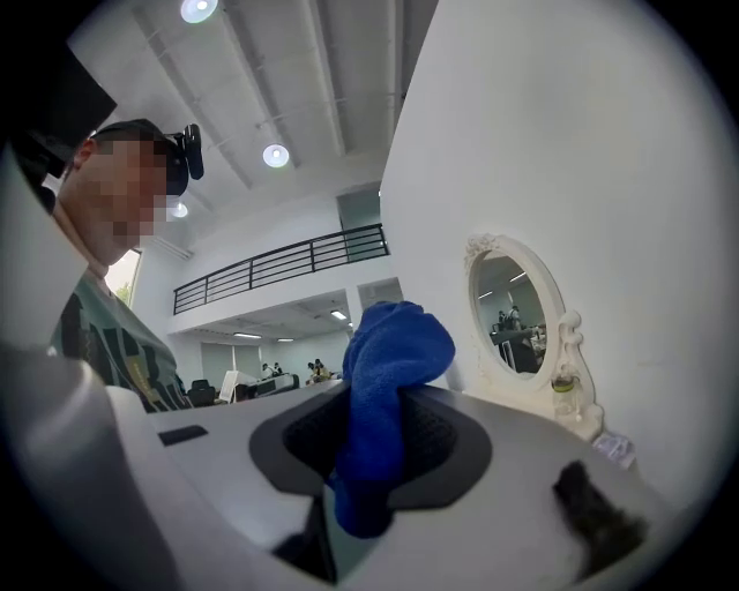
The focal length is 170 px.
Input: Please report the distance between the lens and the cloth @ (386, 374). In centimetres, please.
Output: 9.0 centimetres
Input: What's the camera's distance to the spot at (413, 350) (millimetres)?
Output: 98 millimetres
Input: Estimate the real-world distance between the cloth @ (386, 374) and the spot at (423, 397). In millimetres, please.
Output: 23 millimetres
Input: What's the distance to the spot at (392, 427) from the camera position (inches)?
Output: 3.2 inches
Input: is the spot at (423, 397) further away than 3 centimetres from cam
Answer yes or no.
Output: Yes
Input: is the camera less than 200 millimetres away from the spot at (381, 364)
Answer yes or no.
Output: Yes
